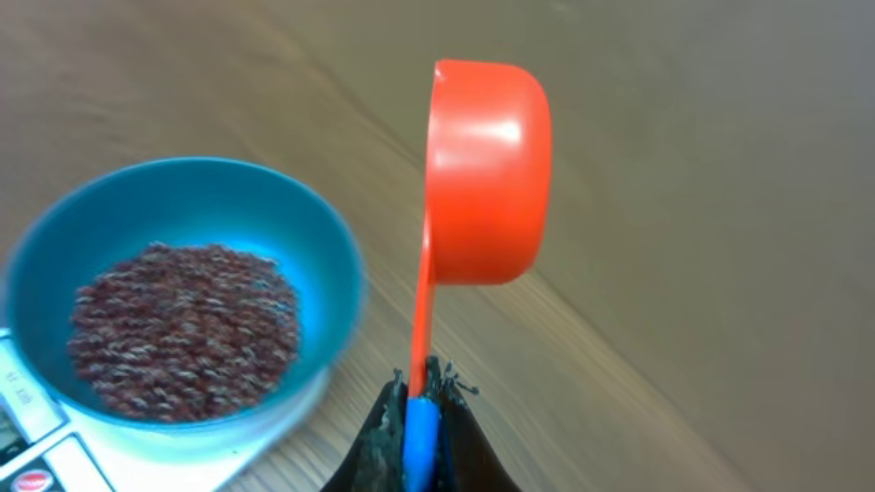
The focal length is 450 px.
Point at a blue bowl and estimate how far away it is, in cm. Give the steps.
Location: (186, 200)
Edges: (186, 157), (186, 428)
Apparent span = 428 - 157 = 271 px
True span ≈ 15.8 cm
Depth = focal length · true span / apparent span = 450 · 15.8 / 271 = 26.2 cm
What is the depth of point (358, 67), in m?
0.529
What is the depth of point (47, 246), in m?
0.225
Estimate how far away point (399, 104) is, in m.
0.509
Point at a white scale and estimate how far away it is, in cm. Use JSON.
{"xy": [79, 455], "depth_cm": 23.6}
